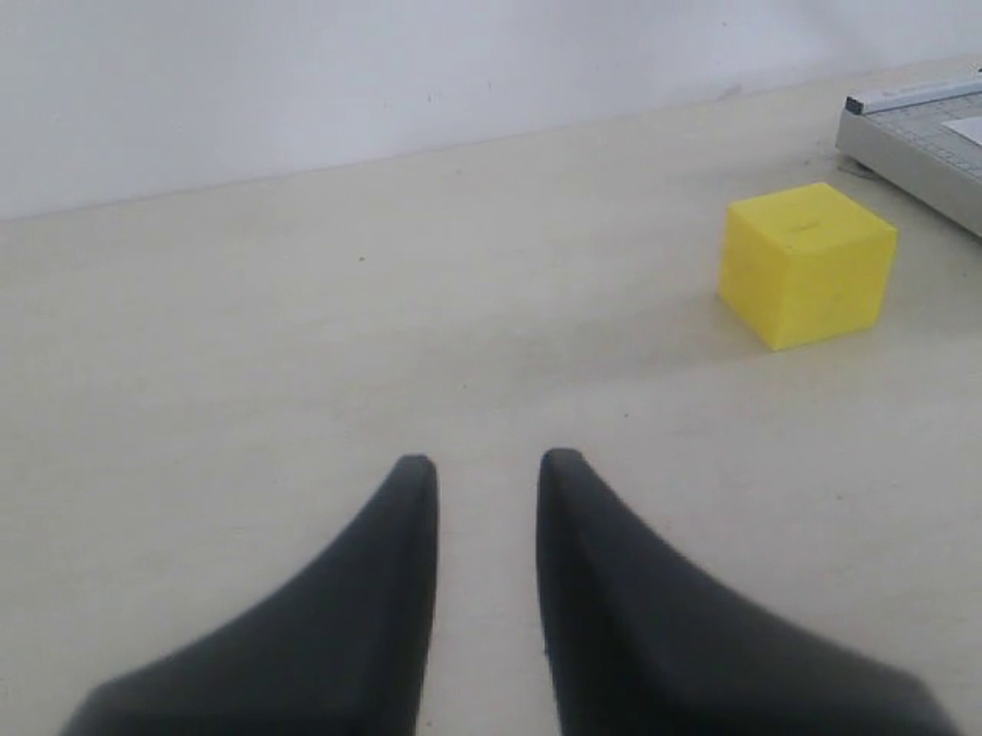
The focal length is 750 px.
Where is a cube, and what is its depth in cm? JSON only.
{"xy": [806, 266], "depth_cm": 37.8}
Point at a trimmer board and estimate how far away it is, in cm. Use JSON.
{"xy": [921, 138], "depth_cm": 51.2}
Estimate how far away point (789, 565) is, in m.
0.297
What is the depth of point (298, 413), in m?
0.395
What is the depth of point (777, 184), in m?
0.552
